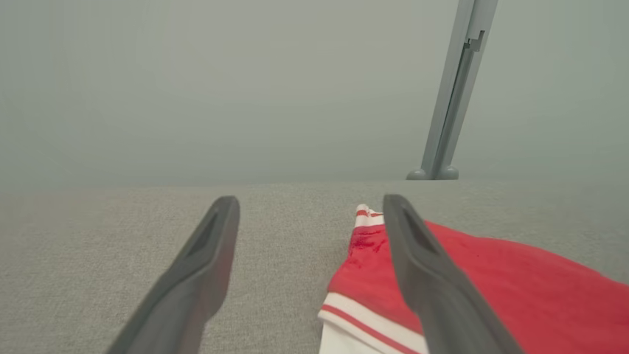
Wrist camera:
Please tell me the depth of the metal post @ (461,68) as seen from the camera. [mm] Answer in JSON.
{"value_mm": 656}

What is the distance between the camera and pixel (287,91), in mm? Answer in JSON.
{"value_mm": 603}

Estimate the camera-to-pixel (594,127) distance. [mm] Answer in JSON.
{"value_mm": 752}

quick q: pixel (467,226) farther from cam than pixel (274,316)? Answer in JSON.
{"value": true}

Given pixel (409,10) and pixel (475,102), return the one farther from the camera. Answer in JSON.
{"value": "pixel (475,102)"}

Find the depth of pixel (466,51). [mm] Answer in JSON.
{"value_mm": 643}

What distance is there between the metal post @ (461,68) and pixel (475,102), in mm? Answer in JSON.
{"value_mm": 75}

